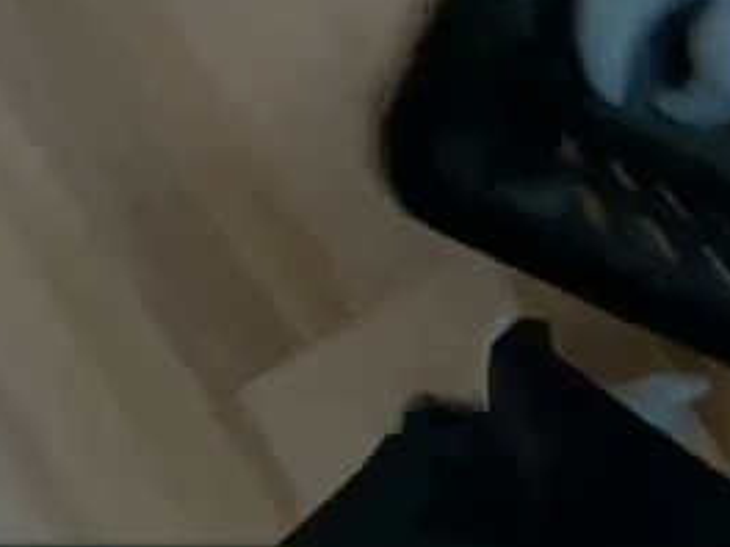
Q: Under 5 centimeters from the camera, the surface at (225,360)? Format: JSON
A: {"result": false}
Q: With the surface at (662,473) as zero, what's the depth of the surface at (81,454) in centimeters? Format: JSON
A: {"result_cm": 6.9}
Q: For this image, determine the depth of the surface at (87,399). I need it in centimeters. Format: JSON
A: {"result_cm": 13.4}
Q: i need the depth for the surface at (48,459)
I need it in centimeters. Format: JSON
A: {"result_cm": 13.6}
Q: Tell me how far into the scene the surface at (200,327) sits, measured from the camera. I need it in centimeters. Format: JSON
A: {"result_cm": 13.1}
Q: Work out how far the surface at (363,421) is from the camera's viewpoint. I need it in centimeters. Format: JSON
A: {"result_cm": 13.2}
